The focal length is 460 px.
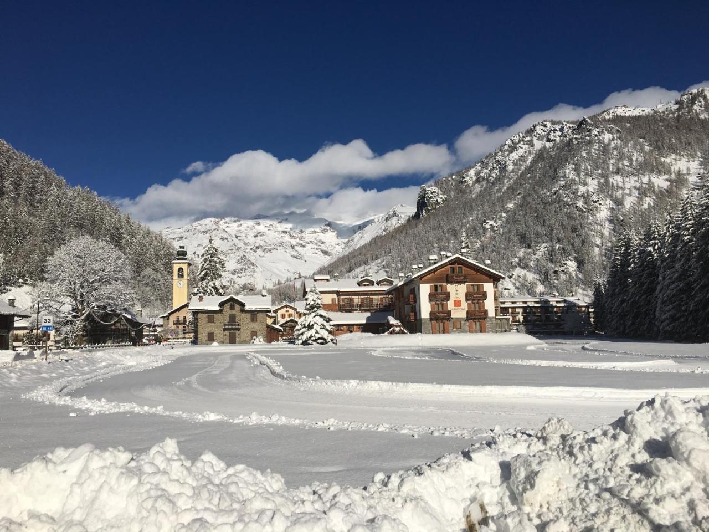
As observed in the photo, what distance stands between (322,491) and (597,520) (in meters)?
2.88

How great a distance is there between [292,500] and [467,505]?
6.41ft

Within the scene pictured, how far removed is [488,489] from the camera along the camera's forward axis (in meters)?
5.24

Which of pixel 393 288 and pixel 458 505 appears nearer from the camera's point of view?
pixel 458 505

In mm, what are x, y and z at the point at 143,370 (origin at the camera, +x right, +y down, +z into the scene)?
(-12471, 6178, 27250)

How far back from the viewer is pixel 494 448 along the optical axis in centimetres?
655

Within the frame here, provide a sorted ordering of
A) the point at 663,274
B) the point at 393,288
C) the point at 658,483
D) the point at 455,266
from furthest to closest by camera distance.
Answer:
the point at 393,288, the point at 455,266, the point at 663,274, the point at 658,483

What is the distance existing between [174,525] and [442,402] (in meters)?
10.4

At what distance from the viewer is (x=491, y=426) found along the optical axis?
392 inches

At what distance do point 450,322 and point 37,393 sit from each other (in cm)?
5175

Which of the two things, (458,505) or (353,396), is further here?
(353,396)

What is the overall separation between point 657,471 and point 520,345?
48761 millimetres

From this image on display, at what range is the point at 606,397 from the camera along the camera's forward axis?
1326 centimetres

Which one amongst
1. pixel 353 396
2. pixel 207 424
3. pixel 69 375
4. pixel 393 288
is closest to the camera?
pixel 207 424

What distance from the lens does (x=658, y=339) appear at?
53.0 metres

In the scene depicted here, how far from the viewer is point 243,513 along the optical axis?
4605 mm

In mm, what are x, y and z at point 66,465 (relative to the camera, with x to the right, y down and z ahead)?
(-3024, 2099, 4840)

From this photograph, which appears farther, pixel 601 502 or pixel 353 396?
pixel 353 396

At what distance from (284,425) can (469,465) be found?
5.81 m

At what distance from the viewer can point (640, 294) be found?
60219mm

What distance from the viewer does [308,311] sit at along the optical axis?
57875 millimetres

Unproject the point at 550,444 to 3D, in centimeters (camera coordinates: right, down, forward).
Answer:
(259, 235, 607)

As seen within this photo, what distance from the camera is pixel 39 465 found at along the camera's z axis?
4707 millimetres
